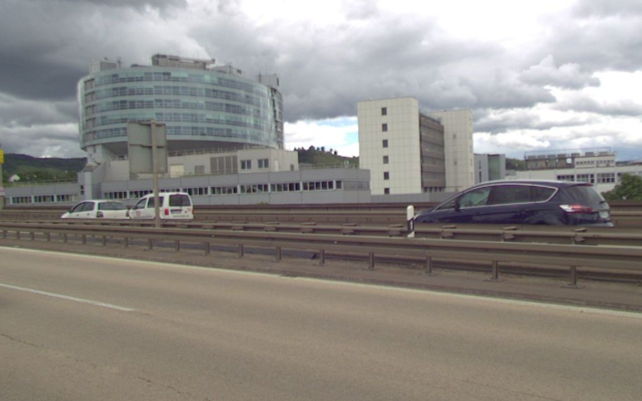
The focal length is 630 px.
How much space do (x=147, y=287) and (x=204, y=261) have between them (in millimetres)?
3463

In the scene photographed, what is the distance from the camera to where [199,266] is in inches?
555

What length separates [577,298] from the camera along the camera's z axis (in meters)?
8.51

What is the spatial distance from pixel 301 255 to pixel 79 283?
4.69m

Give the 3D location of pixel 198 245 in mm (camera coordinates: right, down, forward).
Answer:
(-3283, 1173, 17179)

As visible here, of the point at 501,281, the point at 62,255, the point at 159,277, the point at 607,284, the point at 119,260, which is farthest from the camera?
the point at 62,255

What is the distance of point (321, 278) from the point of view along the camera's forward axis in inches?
455

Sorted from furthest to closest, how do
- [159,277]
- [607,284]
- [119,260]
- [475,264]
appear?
1. [119,260]
2. [159,277]
3. [475,264]
4. [607,284]

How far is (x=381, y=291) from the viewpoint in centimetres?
971

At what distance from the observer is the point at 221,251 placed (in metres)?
16.3

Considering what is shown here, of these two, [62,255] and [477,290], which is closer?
[477,290]

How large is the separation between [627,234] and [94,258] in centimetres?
1292

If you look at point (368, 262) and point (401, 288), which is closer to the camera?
point (401, 288)

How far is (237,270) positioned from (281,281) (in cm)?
199

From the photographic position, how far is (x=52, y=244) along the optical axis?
21.3 meters

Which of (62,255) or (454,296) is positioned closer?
(454,296)

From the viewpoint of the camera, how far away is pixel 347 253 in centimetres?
1352

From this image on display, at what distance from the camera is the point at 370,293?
9665mm

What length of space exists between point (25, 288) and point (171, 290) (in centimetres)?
279

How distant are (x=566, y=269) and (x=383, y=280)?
118 inches

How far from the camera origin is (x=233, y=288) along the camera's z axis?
1058cm

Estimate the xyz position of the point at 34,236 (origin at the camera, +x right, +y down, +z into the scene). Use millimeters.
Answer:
(-10388, 1253, 23378)

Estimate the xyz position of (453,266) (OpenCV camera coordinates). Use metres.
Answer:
(2.45, 1.19, 11.56)
